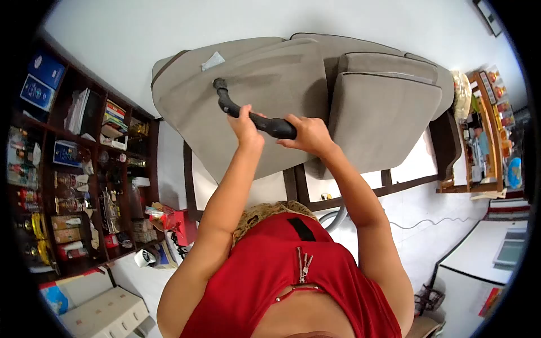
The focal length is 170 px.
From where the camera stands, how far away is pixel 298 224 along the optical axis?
0.42m

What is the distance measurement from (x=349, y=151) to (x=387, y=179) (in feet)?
2.13

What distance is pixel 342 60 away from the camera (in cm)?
66.4

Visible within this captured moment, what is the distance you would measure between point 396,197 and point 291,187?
44.62 inches

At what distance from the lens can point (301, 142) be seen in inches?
15.98

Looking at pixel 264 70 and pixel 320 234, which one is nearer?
pixel 320 234

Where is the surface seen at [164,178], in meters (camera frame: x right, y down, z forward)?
(-1.073, 0.188, 1.503)

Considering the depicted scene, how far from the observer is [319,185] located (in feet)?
3.91

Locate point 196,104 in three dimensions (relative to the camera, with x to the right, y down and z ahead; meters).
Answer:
(-0.326, -0.244, 0.684)

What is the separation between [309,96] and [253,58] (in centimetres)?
32.9

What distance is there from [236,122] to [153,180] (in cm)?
145.0

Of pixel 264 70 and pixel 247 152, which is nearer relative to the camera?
pixel 247 152

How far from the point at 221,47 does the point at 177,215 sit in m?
1.20

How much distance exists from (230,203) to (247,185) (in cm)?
6.0

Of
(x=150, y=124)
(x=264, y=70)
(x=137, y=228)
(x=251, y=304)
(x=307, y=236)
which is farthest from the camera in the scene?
(x=150, y=124)

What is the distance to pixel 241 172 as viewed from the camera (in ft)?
1.27

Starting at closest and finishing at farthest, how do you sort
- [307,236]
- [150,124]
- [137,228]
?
1. [307,236]
2. [137,228]
3. [150,124]

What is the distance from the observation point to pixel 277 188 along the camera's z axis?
114.8 centimetres

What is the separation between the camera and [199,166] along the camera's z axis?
1.21m

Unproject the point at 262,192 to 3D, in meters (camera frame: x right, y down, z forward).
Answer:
(-0.057, 0.214, 1.110)

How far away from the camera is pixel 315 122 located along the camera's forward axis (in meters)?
0.40

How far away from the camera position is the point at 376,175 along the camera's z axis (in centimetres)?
120.4
